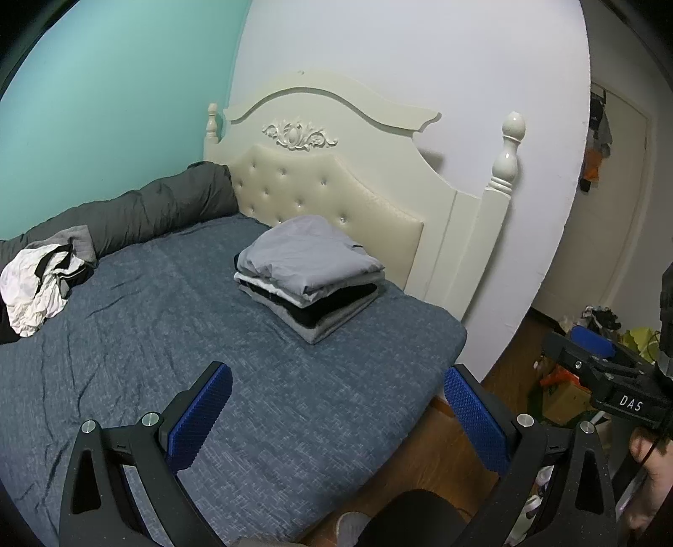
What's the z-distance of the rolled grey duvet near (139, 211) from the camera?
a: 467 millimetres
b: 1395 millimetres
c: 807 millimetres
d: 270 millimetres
c: 807 millimetres
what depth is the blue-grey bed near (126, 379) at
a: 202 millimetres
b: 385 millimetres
b: 385 millimetres
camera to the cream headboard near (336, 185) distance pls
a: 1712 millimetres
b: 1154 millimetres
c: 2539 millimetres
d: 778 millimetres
d: 778 millimetres
